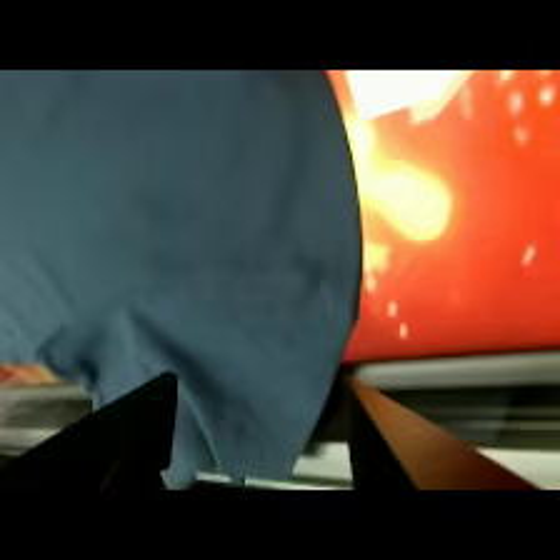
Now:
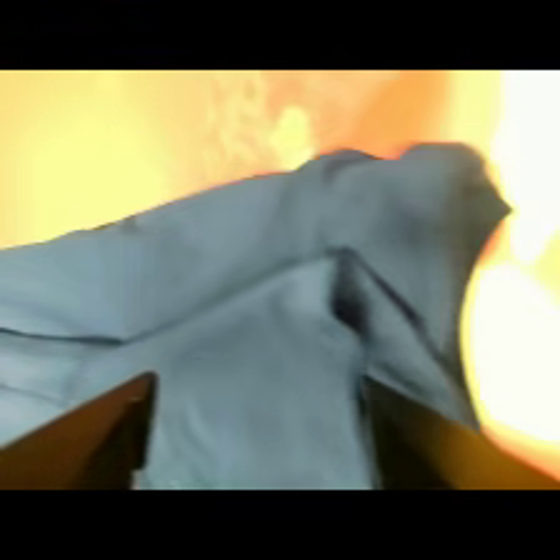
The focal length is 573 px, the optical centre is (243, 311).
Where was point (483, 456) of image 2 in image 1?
on the gripper
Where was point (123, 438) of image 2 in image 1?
on the gripper
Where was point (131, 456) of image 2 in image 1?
on the gripper
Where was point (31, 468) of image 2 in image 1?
on the gripper
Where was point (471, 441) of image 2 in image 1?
on the gripper
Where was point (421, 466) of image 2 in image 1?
on the gripper
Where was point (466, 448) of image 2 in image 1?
on the gripper
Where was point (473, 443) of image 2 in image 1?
on the gripper
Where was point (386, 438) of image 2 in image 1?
on the gripper
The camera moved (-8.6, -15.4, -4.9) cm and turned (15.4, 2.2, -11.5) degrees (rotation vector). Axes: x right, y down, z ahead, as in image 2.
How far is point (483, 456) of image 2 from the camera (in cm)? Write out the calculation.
In image 1: it moves with the camera, so can't triangulate
Depth ~ 11.2 cm
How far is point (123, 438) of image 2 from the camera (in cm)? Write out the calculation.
In image 1: it moves with the camera, so can't triangulate
Depth ~ 14.0 cm
